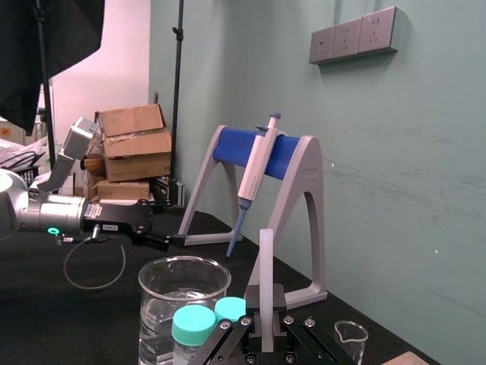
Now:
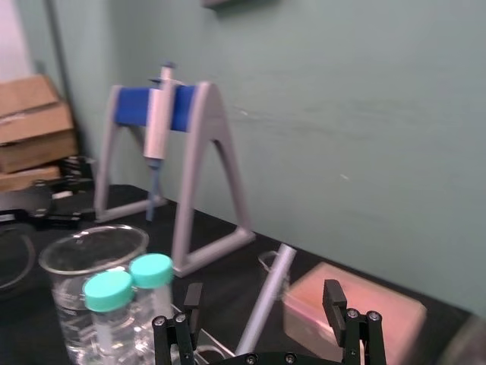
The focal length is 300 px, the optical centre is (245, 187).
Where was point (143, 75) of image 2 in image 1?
[243, 116]
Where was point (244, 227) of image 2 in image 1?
[318, 284]
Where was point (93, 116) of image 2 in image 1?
[189, 145]
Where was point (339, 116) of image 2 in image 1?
[440, 185]
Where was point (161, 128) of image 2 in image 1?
[256, 172]
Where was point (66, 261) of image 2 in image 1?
[156, 282]
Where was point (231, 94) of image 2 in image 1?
[323, 145]
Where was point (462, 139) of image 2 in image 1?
out of view
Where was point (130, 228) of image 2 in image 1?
[216, 264]
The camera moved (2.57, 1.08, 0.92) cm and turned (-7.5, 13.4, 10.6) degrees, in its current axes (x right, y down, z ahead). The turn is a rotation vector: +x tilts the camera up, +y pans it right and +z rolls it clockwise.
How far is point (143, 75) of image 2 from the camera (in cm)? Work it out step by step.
Match in image 1: (243, 116)
Lens distortion: small
Without the rotation = (243, 116) rotated by (7.5, -13.4, -10.6) degrees = (152, 78)
Shift in x = 152 - 143 = 9 px, too small to triangulate
Estimated depth ≈ 116.6 cm
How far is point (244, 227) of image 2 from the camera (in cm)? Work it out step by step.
Match in image 1: (318, 284)
Lens distortion: small
Without the rotation = (318, 284) rotated by (7.5, -13.4, -10.6) degrees = (258, 232)
Shift in x = 258 - 244 = 14 px
Pixels from centre = 258 - 245 = 13 px
Depth = (focal length * move right - pixels from centre * move ahead) / shift = (300 * 2.57 - 13 * 0.92) / 14 = (771 - 11.96) / 14 = 759.04 / 14 = 54.2 cm
